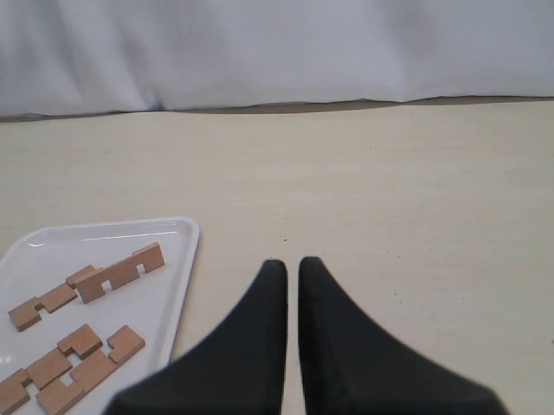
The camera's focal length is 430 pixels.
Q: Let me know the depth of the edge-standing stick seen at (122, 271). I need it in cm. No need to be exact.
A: 38 cm
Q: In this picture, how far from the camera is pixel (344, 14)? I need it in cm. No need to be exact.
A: 59 cm
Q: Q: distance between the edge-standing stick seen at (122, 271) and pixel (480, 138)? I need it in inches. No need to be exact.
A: 18 in
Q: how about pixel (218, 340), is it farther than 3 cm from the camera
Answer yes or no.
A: yes
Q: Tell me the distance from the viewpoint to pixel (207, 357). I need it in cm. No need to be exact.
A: 7 cm
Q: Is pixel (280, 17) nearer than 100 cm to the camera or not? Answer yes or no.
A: yes
